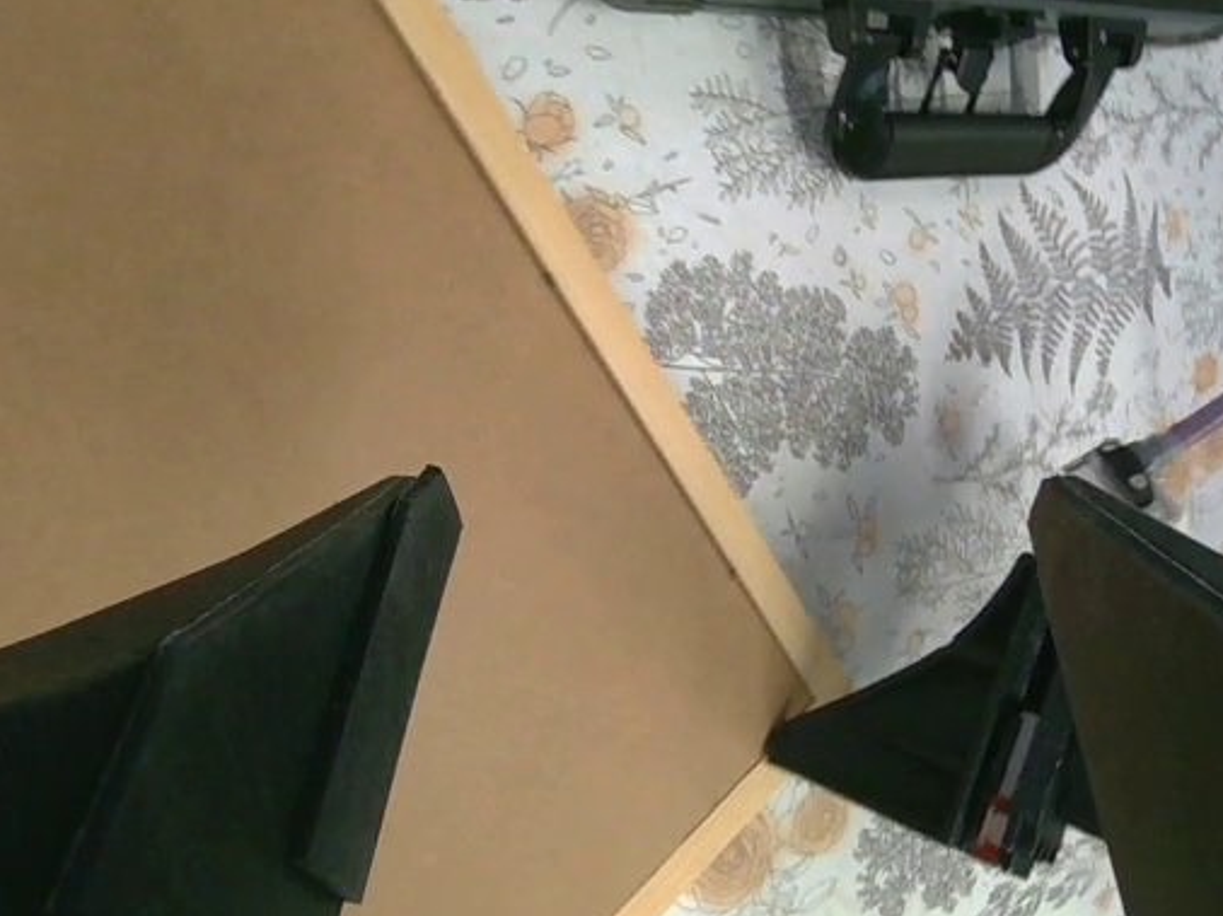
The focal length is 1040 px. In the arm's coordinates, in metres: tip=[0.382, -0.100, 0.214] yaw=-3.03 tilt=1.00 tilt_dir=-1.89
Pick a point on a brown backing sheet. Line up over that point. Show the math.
Brown backing sheet: at (138, 291)
Where the gripper would land: (385, 416)
Error right in the picture ≈ -0.065 m
Error up in the picture ≈ 0.036 m
Picture right, in the arm's axes = (cos(yaw), sin(yaw)) = (cos(-3.03), sin(-3.03)) = (-0.994, -0.111)
Picture up, in the arm's axes = (-sin(yaw), cos(yaw)) = (0.111, -0.994)
Move = error right × picture right + error up × picture up = -0.065 × (-0.994, -0.111) + 0.036 × (0.111, -0.994) = (0.069, -0.029) m
Goal = tip + move = (0.382, -0.100) + (0.069, -0.029) = (0.451, -0.129) m
Distance to move = √(0.069² + (-0.029)²) = 0.075 m
Lined up already (within 0.02 m)? 0.075 ≥ 0.02, so no
